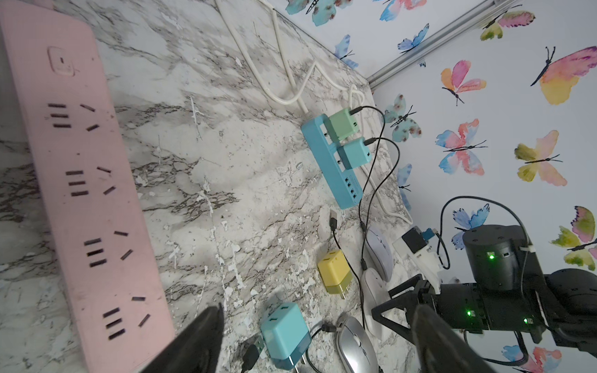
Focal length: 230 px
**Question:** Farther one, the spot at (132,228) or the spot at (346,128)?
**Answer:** The spot at (346,128)

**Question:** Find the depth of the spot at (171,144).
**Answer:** Around 229 mm

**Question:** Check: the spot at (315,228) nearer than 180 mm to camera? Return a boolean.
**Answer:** False

